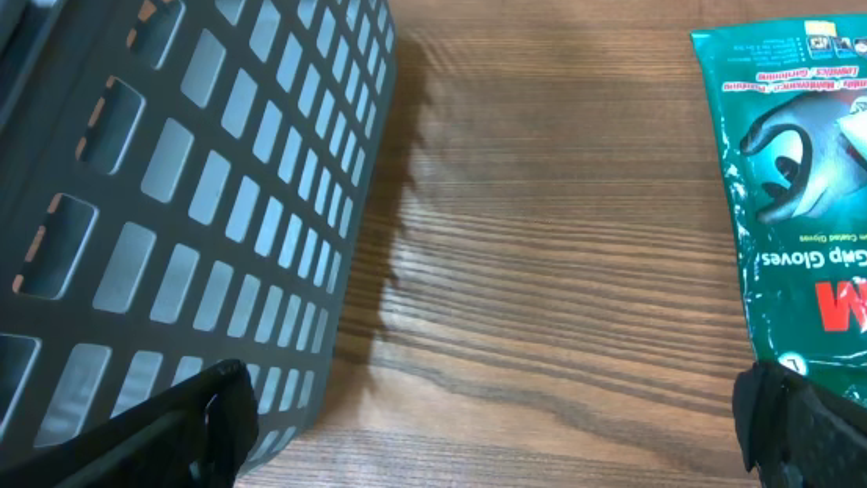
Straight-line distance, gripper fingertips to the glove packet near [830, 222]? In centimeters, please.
31.0 cm
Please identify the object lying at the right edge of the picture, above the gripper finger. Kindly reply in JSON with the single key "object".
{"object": "packet of grip gloves"}
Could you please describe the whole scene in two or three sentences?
A wooden surface with visible grain fills much of the view, with a dark grey plastic basket with rectangular openings on the left. On the right lies a green packet of grip gloves, partly cut off by the edge of the picture. Two black gripper fingers reach in from the bottom corners.
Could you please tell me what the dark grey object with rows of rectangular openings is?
A plastic basket
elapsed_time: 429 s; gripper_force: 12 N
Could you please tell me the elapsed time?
429 s
